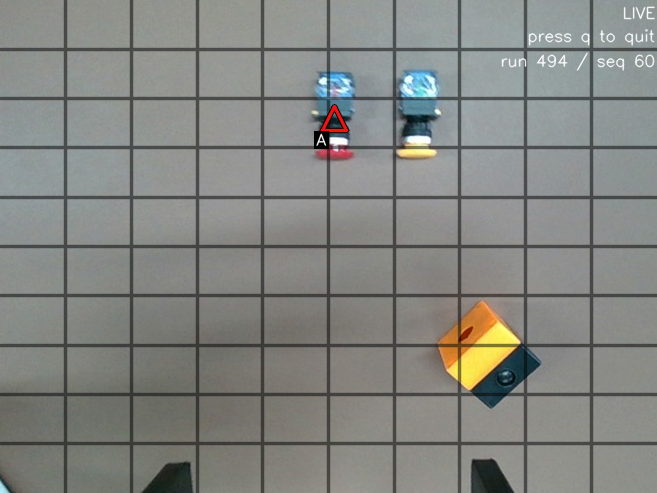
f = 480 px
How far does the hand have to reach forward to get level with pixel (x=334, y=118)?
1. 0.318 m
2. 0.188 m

1. 0.318 m

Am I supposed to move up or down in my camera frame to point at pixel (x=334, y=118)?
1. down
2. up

2. up

